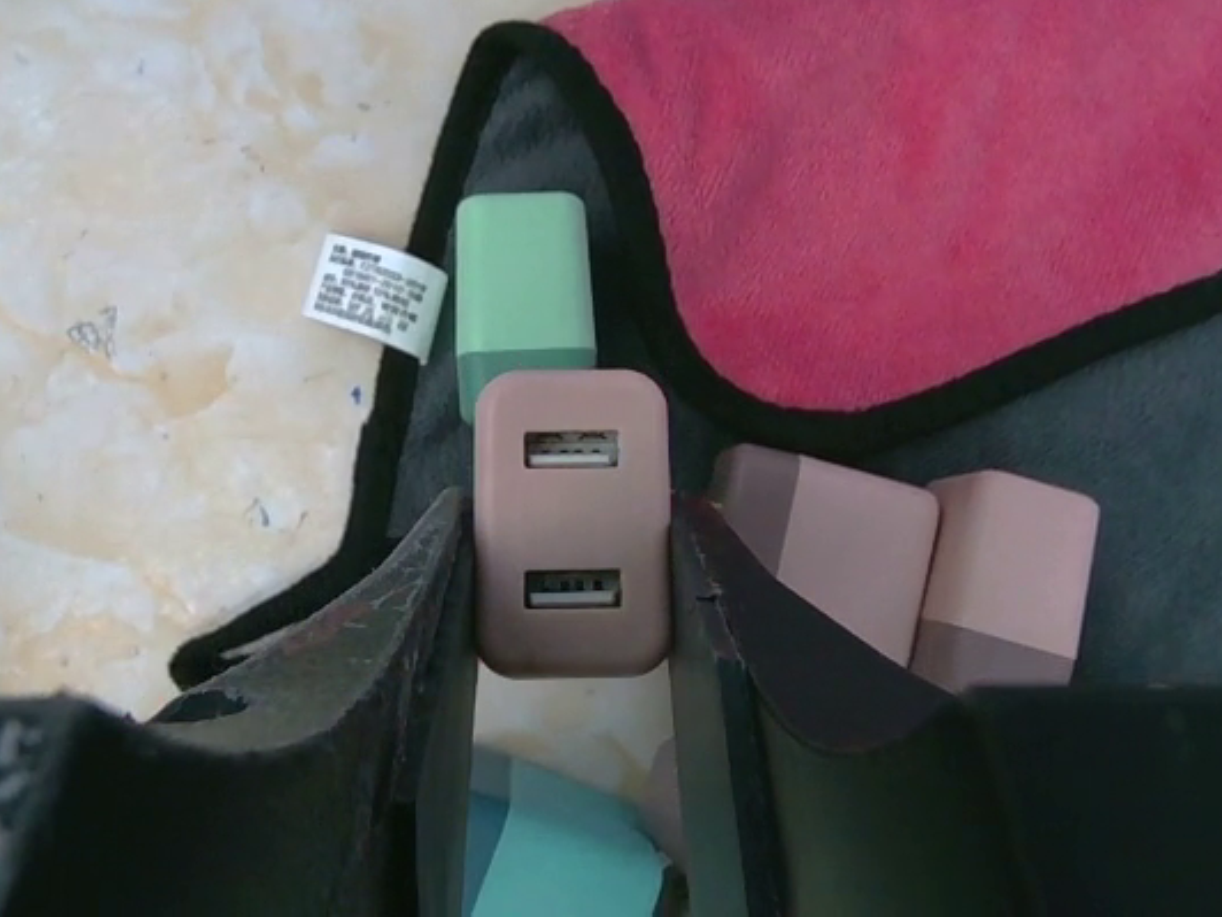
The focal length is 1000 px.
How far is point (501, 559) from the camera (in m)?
0.12
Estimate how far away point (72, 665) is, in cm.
21.9
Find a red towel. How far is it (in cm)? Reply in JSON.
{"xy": [968, 148], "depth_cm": 23.3}
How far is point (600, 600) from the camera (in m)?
0.13
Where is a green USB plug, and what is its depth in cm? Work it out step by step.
Position in the image: (522, 279)
Edge pixels: (457, 310), (592, 298)
Size in the image = sqrt((592 - 457)^2 + (310 - 298)^2) = 136 px
Real size: about 2.6 cm
Distance from the camera = focal length * real size / size in the image = 1000 * 2.6 / 136 = 19.1 cm
